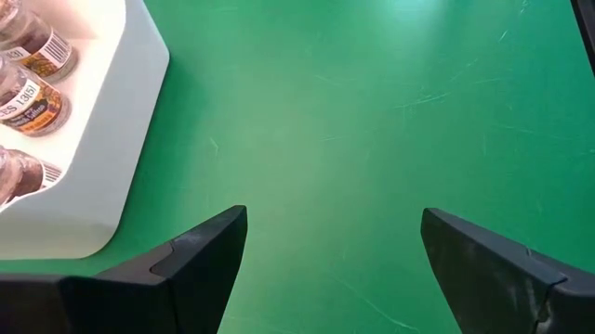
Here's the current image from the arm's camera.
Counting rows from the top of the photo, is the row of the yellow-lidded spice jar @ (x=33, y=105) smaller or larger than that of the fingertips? smaller
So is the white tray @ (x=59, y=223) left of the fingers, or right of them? left
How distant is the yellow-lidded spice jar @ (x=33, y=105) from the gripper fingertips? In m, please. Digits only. 0.220
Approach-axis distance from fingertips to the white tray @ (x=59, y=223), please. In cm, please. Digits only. 3.4
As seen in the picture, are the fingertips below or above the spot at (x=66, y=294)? above
